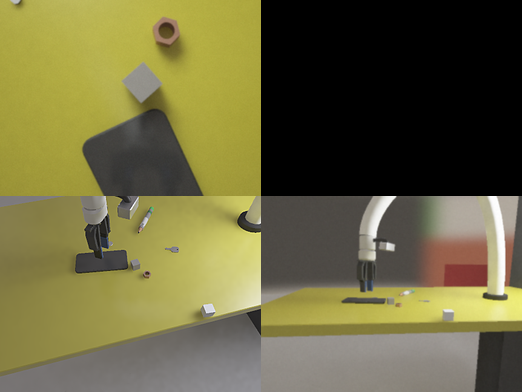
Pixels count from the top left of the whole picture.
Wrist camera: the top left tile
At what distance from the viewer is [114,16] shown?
0.179 meters

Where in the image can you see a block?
(141, 82)

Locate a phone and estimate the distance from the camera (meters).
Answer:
(149,188), 0.166 meters

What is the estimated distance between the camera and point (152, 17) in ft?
0.581

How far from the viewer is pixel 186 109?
0.173 m

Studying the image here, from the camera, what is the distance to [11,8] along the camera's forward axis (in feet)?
0.606

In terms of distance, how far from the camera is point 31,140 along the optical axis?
18.1cm

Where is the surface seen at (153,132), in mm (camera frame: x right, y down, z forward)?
(19, 27, 167)

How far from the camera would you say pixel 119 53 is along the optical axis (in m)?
0.178

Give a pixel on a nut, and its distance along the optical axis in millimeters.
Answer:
[169, 24], 170 millimeters

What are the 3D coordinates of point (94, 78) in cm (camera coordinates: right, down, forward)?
(-2.9, -1.5, 17.9)

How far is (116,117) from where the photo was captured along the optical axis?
0.177 m

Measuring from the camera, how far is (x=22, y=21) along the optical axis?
0.184m
